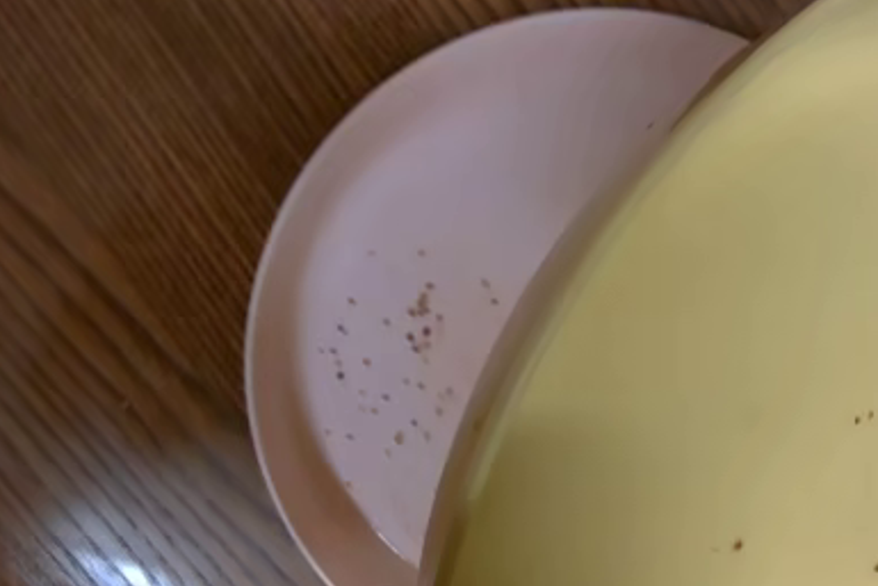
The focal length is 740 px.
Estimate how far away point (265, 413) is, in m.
0.22
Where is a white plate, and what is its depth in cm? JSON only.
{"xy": [397, 343], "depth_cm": 22.2}
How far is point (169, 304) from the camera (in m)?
0.23
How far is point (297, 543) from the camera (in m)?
0.22
